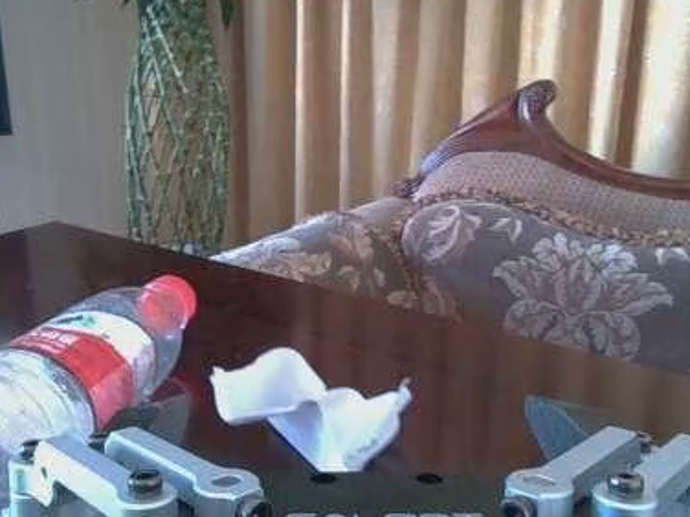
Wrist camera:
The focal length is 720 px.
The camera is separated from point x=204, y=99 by 6.6 ft.
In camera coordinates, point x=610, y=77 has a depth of 6.6 ft.
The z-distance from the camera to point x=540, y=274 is 4.5 ft.
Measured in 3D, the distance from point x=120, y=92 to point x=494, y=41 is 4.8 ft.
